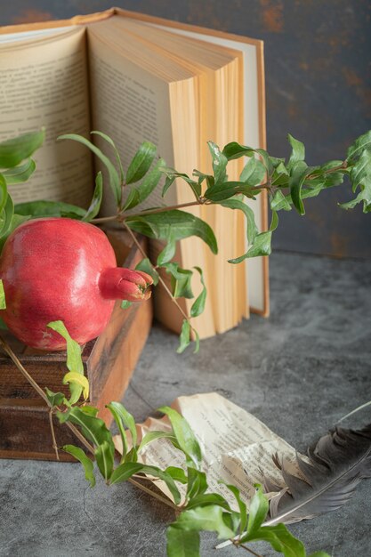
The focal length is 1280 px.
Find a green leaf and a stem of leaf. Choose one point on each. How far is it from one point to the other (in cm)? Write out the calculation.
Green leaf: pixel (173, 227), depth ≈ 89.8 cm
Stem of leaf: pixel (153, 267), depth ≈ 96.0 cm
Difference in the image plane ≈ 3.2 cm
Depth difference = 96.0 - 89.8 = 6.2 cm
Total distance = √(difference in the image plane² + depth difference²) = √(3.2² + 6.2²) = 7.0 cm
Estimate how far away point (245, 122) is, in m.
0.975
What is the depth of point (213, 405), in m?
0.928
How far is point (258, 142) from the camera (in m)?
0.976
